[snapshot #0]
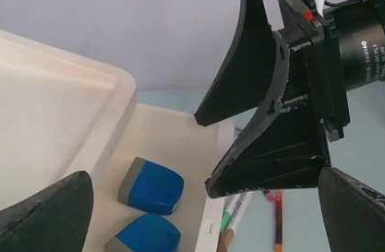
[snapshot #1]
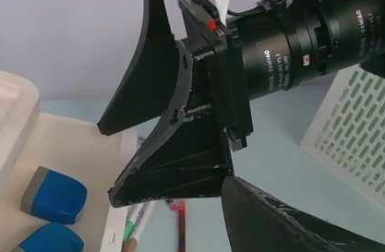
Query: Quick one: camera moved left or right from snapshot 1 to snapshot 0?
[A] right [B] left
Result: B
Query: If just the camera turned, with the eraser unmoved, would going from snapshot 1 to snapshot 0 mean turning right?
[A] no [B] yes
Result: A
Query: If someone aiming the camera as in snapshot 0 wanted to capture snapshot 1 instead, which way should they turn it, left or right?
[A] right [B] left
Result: A
